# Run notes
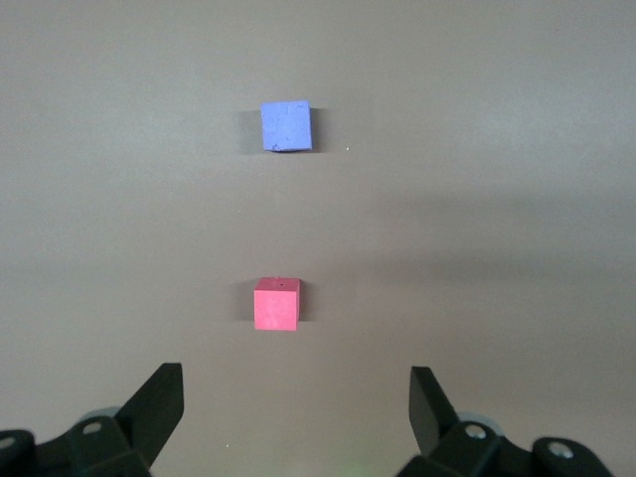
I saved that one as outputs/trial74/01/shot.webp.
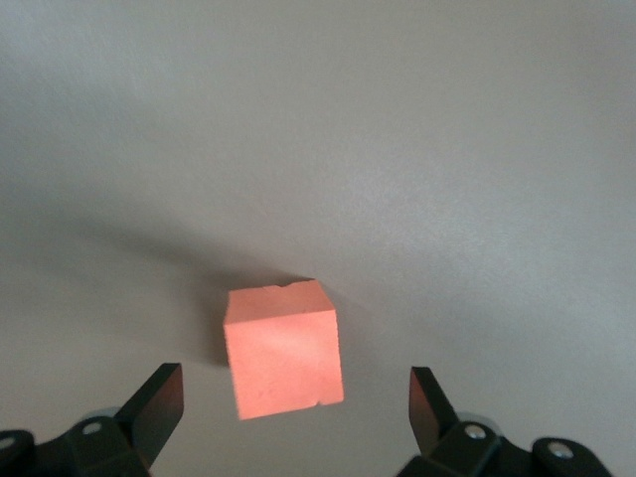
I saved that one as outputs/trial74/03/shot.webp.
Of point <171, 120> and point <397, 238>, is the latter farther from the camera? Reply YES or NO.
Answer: YES
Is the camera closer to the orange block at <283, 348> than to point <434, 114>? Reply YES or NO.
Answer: YES
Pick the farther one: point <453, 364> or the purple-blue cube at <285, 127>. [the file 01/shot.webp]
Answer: Point <453, 364>
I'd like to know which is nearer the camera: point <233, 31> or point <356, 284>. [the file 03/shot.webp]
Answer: Point <233, 31>
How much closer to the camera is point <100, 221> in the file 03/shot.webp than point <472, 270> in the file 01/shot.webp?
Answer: 34.8 cm
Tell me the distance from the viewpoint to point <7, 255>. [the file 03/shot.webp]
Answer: 23.5 cm
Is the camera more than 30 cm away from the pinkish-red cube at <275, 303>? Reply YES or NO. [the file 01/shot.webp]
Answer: YES
